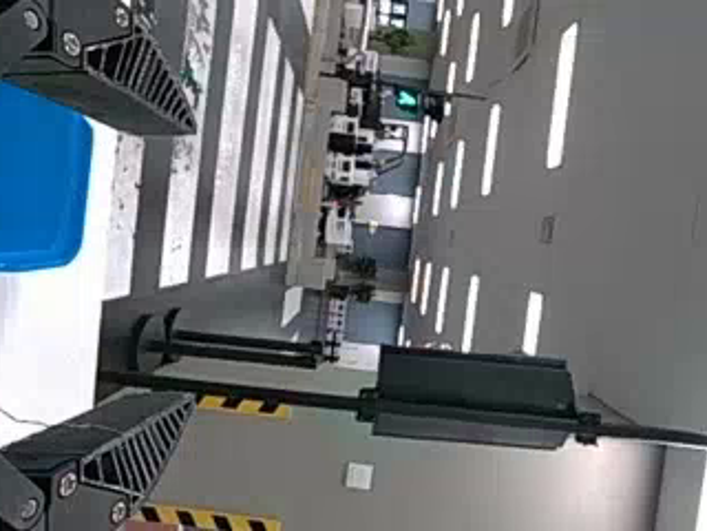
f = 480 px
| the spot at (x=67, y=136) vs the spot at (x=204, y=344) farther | the spot at (x=204, y=344) |
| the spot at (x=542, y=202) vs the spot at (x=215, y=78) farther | the spot at (x=542, y=202) |
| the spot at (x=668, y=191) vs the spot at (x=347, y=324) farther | the spot at (x=347, y=324) |
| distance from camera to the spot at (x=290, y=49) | 4.9 m |
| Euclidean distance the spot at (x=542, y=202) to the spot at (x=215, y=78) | 3.0 m |
